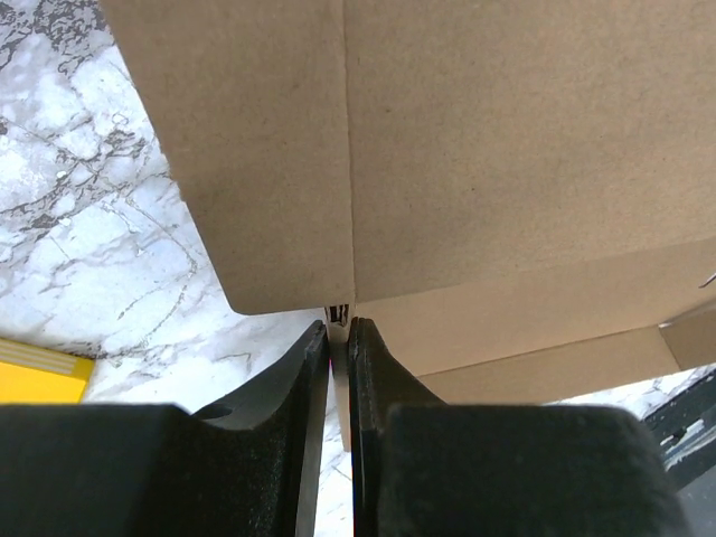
Depth difference? pixel 526,365 vs. pixel 100,361. Round it.
Answer:
5 centimeters.
What's the distance from my viewpoint to pixel 81,385?
a. 18 centimeters
b. 37 centimeters
Answer:
a
Distance of pixel 169,408 relative to pixel 81,385?
a. 18 centimeters
b. 131 centimeters
c. 34 centimeters
d. 67 centimeters
Answer:
a
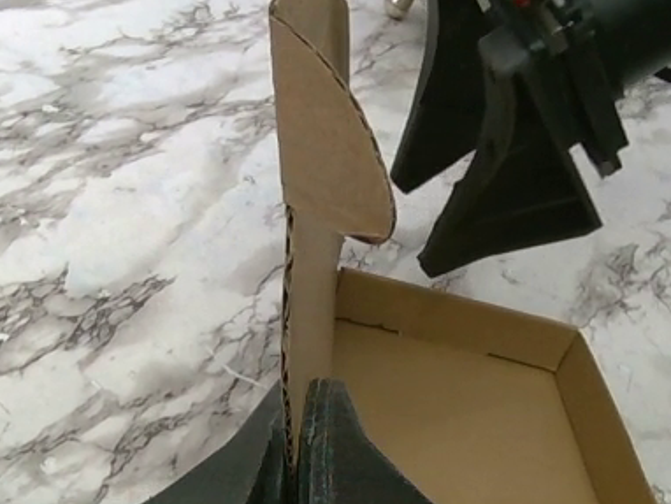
What's the distance from my viewpoint to pixel 239,16?
a. 30 centimeters
b. 63 centimeters
Answer:
b
Distance of pixel 197,14 relative to pixel 34,496?
a. 85 centimeters
b. 46 centimeters
Answer:
b
